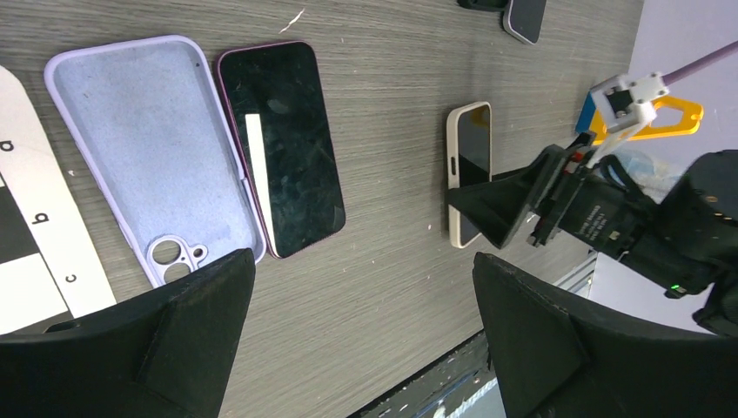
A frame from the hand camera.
Does the left side of the frame lie nearer to the phone case located at (131, 89) than the right side does?
Answer:
Yes.
Would moving the gripper left in the camera's view bring it closer to the slim black-screen phone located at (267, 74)?
Answer:
Yes.
